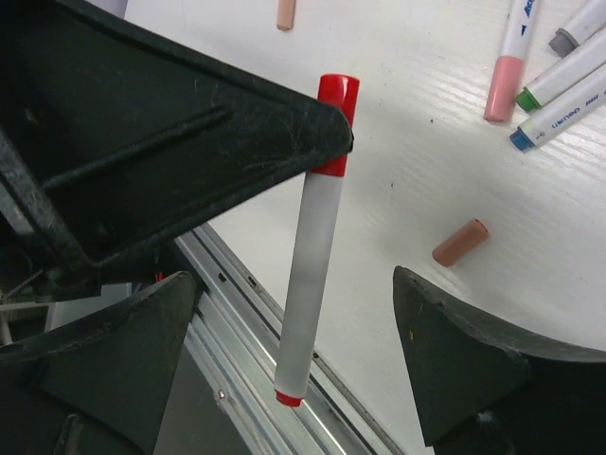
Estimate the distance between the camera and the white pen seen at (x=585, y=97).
Approximately 163 millimetres.
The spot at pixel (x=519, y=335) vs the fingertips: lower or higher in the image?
Lower.
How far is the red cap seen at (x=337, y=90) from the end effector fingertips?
Approximately 73 millimetres.
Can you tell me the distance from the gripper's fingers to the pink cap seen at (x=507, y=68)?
Approximately 151 millimetres.
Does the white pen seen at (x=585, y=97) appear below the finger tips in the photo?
No.
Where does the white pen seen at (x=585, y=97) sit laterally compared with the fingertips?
Right by 129 millimetres.
